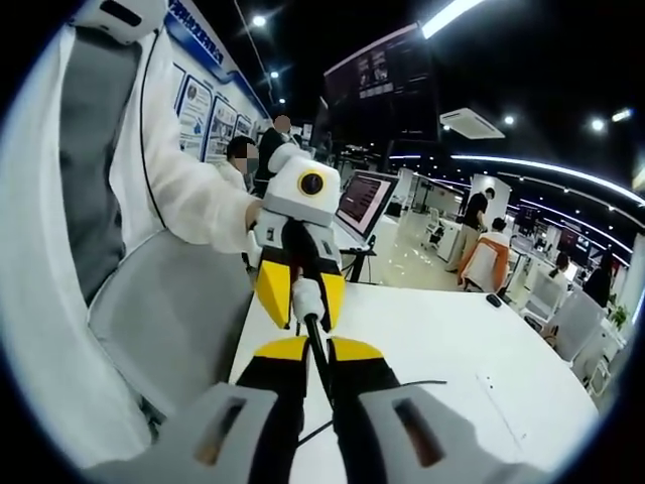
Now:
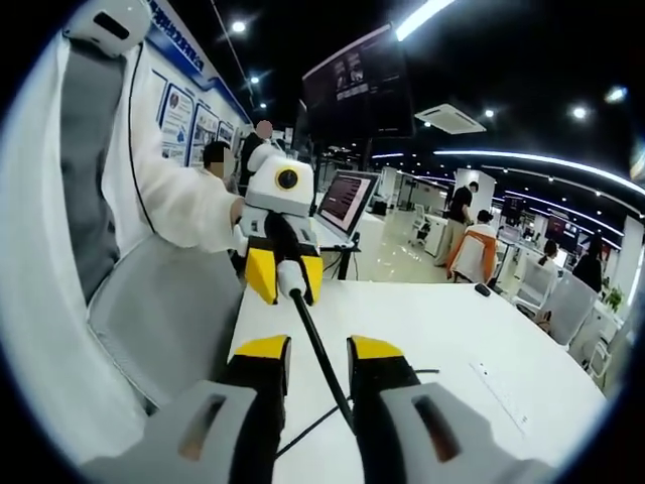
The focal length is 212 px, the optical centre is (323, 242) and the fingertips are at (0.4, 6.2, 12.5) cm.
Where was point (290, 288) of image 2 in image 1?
[306, 313]
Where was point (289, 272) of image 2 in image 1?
[306, 293]
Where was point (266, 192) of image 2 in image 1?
[287, 196]
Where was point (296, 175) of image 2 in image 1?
[322, 181]
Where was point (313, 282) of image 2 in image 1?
[333, 305]
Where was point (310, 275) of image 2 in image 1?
[330, 297]
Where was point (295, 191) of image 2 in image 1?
[319, 197]
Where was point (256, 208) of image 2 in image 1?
[274, 213]
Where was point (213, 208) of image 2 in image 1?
[227, 209]
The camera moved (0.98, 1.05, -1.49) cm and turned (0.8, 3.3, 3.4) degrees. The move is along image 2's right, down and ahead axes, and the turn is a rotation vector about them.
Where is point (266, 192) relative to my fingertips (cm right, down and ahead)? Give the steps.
Match in image 1: (287, 196)
Lens distortion: small
Without the rotation = (287, 196) rotated by (-0.8, -3.3, -3.4) degrees = (272, 201)
Parallax in y = 201 - 192 = 9 px, too small to triangulate
Estimated depth: about 23.1 cm
Right of the camera: about -6.4 cm
Down from the camera: about -5.8 cm
Offset = (right, down, depth) - fingertips = (-6.4, -5.8, 23.1) - (0.4, 6.2, 12.5) = (-6.8, -12.0, 10.6) cm
Would the fingertips close on that exact spot? no
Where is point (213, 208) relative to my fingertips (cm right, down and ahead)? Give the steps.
Match in image 1: (227, 209)
Lens distortion: small
Without the rotation = (227, 209) rotated by (-0.8, -3.3, -3.4) degrees = (210, 217)
Parallax in y = 217 - 208 = 9 px, too small to triangulate
Estimated depth: about 29.1 cm
Right of the camera: about -16.8 cm
Down from the camera: about -5.3 cm
Offset = (right, down, depth) - fingertips = (-16.8, -5.3, 29.1) - (0.4, 6.2, 12.5) = (-17.2, -11.5, 16.6) cm
Would the fingertips close on that exact spot? no
